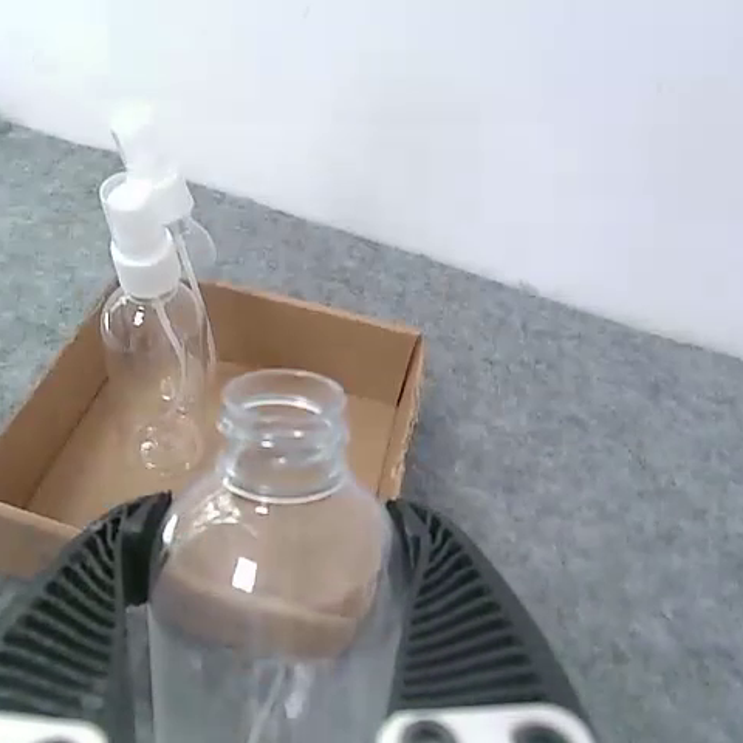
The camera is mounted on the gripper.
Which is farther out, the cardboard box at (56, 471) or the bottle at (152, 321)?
cardboard box

